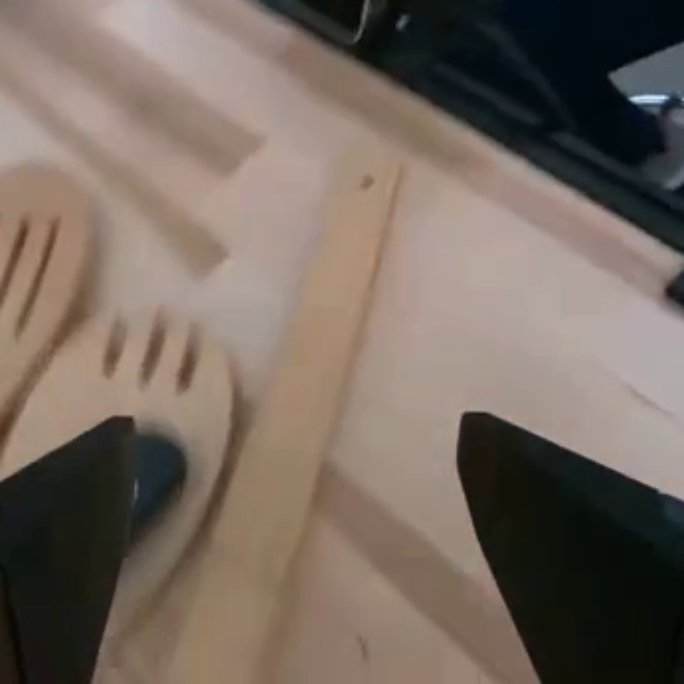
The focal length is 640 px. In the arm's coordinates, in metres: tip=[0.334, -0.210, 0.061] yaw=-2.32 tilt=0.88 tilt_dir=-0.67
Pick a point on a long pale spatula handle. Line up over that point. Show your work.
Long pale spatula handle: pixel (301, 426)
Spot straight below the gripper: (315, 545)
Offset right in the image ≈ -0.002 m
Offset up in the image ≈ 0.035 m
Image right, in the arm's axes = (cos(yaw), sin(yaw)) = (cos(-2.32), sin(-2.32)) = (-0.681, -0.732)
Image up, in the arm's axes = (-sin(yaw), cos(yaw)) = (0.732, -0.681)
Move = offset right × image right + offset up × image up = -0.002 × (-0.681, -0.732) + 0.035 × (0.732, -0.681) = (0.027, -0.022) m
Goal = tip + move = (0.334, -0.210) + (0.027, -0.022) = (0.361, -0.232) m
Distance to move = √(0.027² + (-0.022)²) = 0.035 m
Lined up to begin with (within 0.02 m)? 0.035 ≥ 0.02, so no
